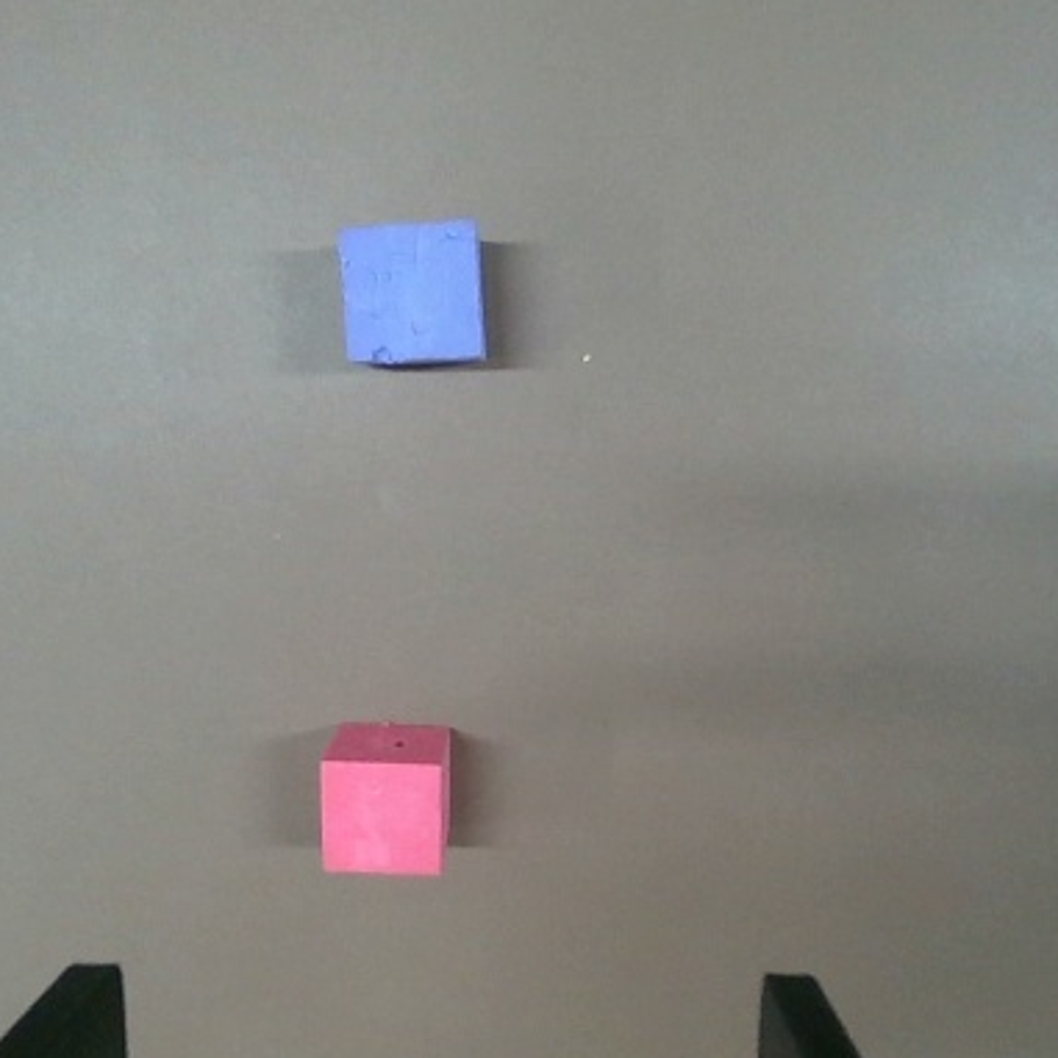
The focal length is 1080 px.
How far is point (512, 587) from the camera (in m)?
0.569
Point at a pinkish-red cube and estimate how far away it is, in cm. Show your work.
Location: (387, 798)
Endpoints: (383, 873), (388, 723)
Apparent size = √((388 - 383)² + (873 - 723)²) = 150 px
Physical size ≈ 7.9 cm
Distance = focal length × physical size / apparent size = 1080 × 7.9 / 150 = 56.9 cm
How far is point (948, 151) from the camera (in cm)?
51.8
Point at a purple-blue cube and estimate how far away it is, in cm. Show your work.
Location: (415, 292)
Endpoints: (409, 224), (416, 369)
Apparent size = √((416 - 409)² + (369 - 224)²) = 145 px
Physical size ≈ 6.2 cm
Distance = focal length × physical size / apparent size = 1080 × 6.2 / 145 = 46.2 cm
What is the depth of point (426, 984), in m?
0.620
